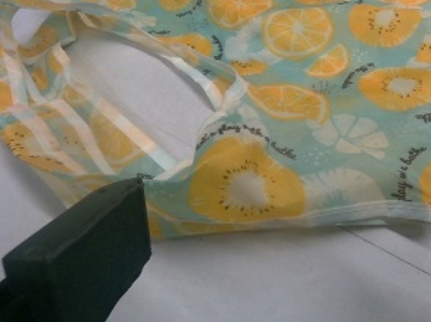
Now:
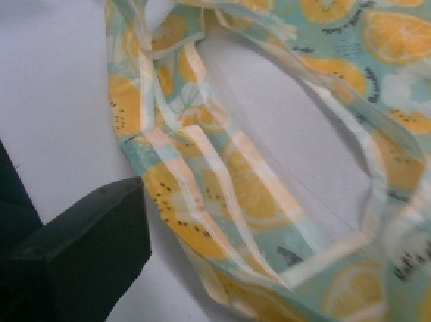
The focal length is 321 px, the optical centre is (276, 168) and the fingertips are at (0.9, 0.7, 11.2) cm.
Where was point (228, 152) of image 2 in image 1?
[92, 115]
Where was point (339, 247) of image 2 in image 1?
[184, 162]
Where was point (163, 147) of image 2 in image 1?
[22, 112]
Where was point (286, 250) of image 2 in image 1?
[143, 174]
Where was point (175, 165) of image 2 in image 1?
[31, 121]
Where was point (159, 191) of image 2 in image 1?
[13, 138]
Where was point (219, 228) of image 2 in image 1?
[75, 161]
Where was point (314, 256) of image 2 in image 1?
[164, 172]
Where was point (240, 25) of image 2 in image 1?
[107, 24]
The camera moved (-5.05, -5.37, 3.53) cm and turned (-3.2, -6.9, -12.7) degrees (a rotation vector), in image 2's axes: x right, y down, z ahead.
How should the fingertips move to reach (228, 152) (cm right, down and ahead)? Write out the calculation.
Same point in image 1: (92, 115)
Lens distortion: small
Without the rotation = (92, 115) rotated by (3.2, 6.9, 12.7) degrees = (155, 66)
Shift in y = 66 - 152 = -86 px
Pixels from centre = 66 - 168 = -102 px
Depth = (focal length * move down - pixels from centre * move ahead) / shift = (321 * (-5.37) - (-102) * 3.53) / (-86) = (-1723.77 - (-360.06)) / (-86) = -1363.71 / (-86) = 15.9 cm
Right of the camera = (x - centre x) * depth / focal length = (228 - 276) * 15.9 / 321 = -2.4 cm
Down from the camera = (y - centre y) * depth / focal length = (152 - 168) * 15.9 / 321 = -0.8 cm
Offset = (right, down, depth) - fingertips = (-2.4, -0.8, 15.9) - (0.9, 0.7, 11.2) = (-3.3, -1.5, 4.7) cm
Is that point where the fingertips would close? no
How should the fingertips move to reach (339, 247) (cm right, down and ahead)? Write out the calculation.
Same point in image 1: (184, 162)
Lens distortion: small
Without the rotation = (184, 162) rotated by (3.2, 6.9, 12.7) degrees = (229, 129)
Shift in y = 129 - 247 = -118 px
Pixels from centre = 129 - 168 = -39 px
Depth = (focal length * move down - pixels from centre * move ahead) / shift = (321 * (-5.37) - (-39) * 3.53) / (-118) = (-1723.77 - (-137.67)) / (-118) = -1586.1 / (-118) = 13.4 cm
Right of the camera = (x - centre x) * depth / focal length = (339 - 276) * 13.4 / 321 = 2.6 cm
Down from the camera = (y - centre y) * depth / focal length = (247 - 168) * 13.4 / 321 = 3.3 cm
Offset = (right, down, depth) - fingertips = (2.6, 3.3, 13.4) - (0.9, 0.7, 11.2) = (1.7, 2.6, 2.2) cm
Is that point where the fingertips would close? no
